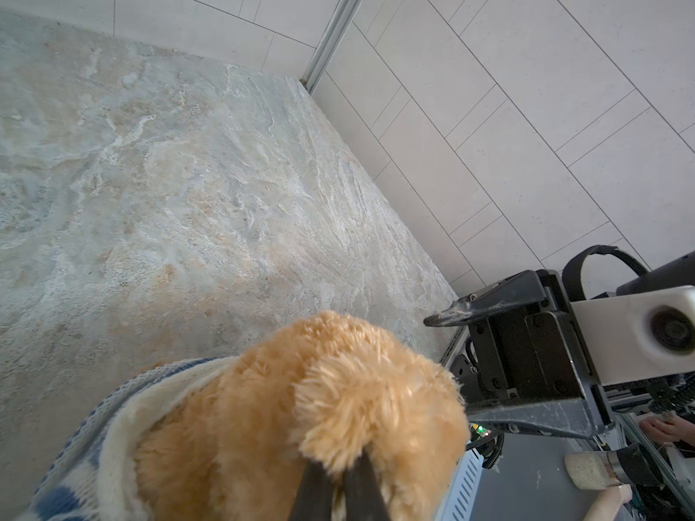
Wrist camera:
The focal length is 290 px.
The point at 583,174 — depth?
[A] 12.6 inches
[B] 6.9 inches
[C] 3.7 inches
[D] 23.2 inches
D
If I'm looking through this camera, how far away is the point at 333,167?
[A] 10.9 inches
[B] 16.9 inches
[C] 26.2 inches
C
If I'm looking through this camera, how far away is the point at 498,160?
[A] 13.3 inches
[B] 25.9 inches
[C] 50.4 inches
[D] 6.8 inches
B
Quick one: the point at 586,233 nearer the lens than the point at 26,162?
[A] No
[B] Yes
A
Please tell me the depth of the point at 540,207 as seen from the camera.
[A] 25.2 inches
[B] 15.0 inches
A
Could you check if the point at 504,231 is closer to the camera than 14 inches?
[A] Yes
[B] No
B
